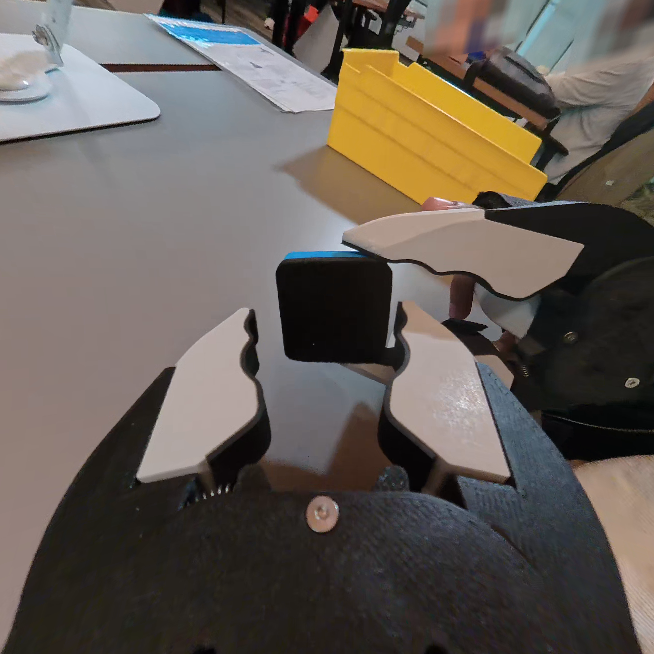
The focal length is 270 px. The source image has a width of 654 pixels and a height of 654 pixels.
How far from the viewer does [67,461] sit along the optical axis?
124mm

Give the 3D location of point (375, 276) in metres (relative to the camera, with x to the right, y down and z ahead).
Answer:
(0.020, -0.021, 0.116)

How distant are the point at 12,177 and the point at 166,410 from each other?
10.03 inches

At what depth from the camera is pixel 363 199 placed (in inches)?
13.82

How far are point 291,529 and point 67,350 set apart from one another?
6.63 inches

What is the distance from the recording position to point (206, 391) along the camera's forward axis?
0.080 metres

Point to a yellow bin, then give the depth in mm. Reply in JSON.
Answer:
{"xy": [424, 141], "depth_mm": 340}

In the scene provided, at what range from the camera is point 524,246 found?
108mm

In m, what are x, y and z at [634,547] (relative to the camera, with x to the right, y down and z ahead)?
(0.210, 0.151, 0.188)

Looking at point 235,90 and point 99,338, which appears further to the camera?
point 235,90

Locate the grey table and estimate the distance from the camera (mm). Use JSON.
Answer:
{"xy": [141, 212], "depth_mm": 219}

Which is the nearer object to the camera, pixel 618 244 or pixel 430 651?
pixel 430 651

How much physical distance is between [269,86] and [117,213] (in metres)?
0.399

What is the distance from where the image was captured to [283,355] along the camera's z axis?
0.190 meters

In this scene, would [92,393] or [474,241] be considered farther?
[92,393]

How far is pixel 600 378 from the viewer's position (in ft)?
0.420

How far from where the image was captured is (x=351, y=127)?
371mm

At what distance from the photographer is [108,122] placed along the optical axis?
26.1cm

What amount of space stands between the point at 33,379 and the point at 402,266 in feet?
0.966
